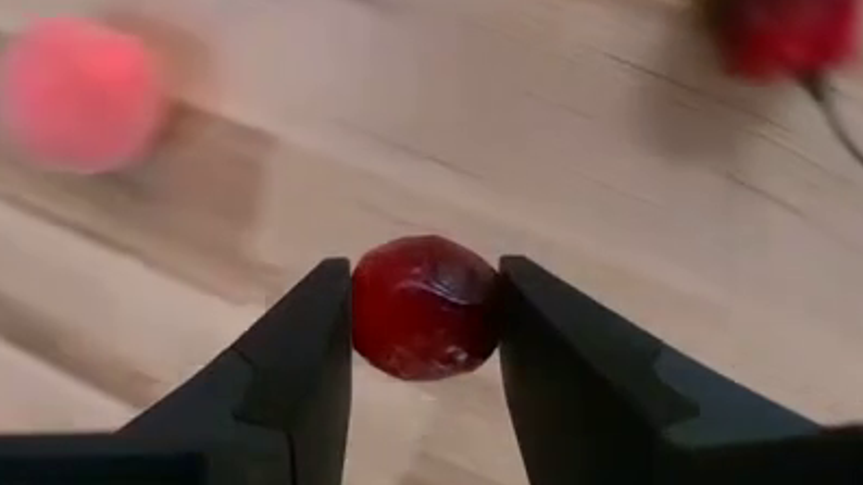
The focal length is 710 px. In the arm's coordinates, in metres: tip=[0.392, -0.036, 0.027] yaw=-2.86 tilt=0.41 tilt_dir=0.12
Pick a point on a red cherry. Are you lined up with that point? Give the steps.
Red cherry: at (427, 303)
Spot straight below the gripper: (434, 287)
Error right in the image ≈ 0.002 m
Error up in the image ≈ 0.005 m (as if seen from straight overhead; perspective puts the point's pixel below the landing spot)
Image right, in the arm's axes = (cos(yaw), sin(yaw)) = (cos(-2.86), sin(-2.86)) = (-0.961, -0.278)
Image up, in the arm's axes = (-sin(yaw), cos(yaw)) = (0.278, -0.961)
Move = error right × image right + error up × image up = 0.002 × (-0.961, -0.278) + 0.005 × (0.278, -0.961) = (-0.001, -0.005) m
Target = tip + move = (0.392, -0.036) + (-0.001, -0.005) = (0.391, -0.041) m
Distance to move = √((-0.001)² + (-0.005)²) = 0.005 m
Lined up (within 0.02 m)? 0.005 < 0.02, so yes
